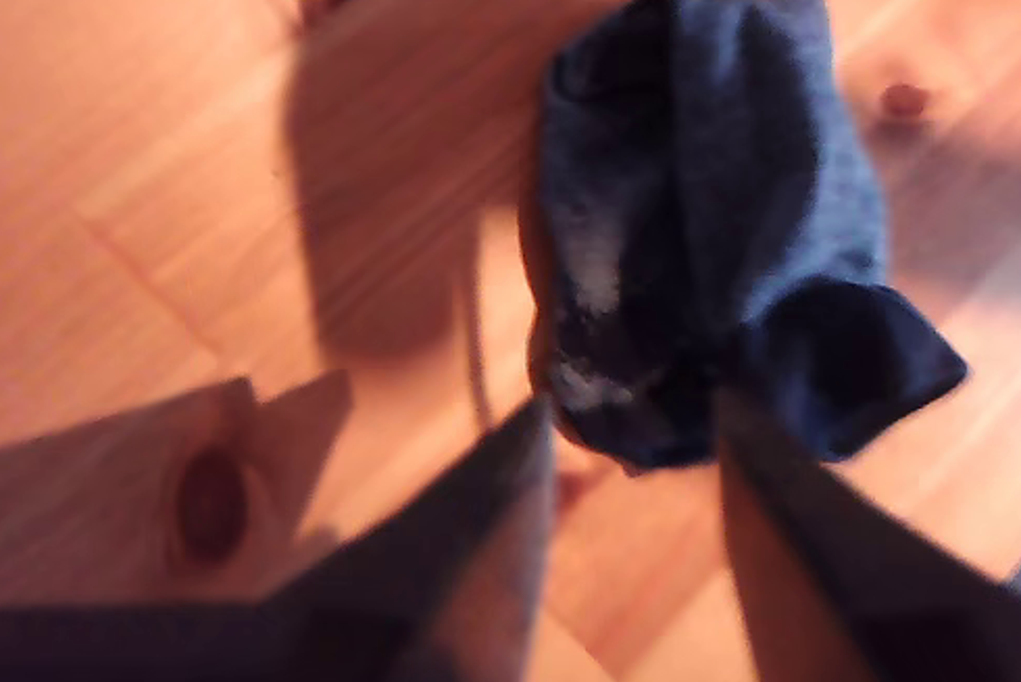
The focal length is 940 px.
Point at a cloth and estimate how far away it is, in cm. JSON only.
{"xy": [713, 203], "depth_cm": 23.2}
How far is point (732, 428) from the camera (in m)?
0.122
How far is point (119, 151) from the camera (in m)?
0.209
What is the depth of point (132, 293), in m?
0.211
